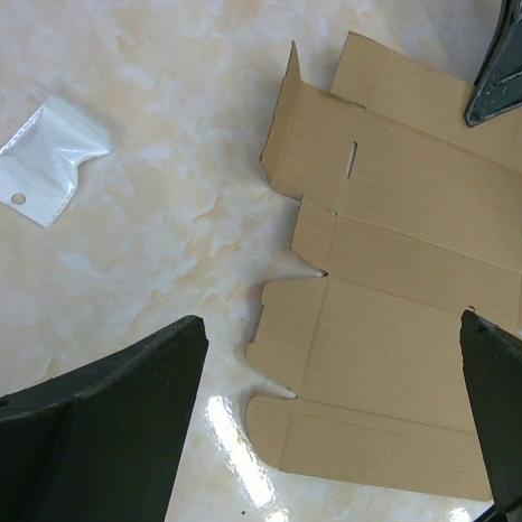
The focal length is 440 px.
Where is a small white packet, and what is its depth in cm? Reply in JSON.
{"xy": [31, 176], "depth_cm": 27.1}
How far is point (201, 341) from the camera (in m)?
0.14
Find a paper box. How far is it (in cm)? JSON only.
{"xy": [435, 217], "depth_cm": 36.6}
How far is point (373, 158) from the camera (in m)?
0.35
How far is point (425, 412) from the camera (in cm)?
34.2
